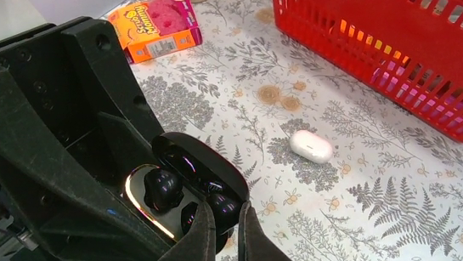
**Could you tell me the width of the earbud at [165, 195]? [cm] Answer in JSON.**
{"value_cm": 1.6}

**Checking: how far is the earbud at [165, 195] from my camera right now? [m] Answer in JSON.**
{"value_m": 0.147}

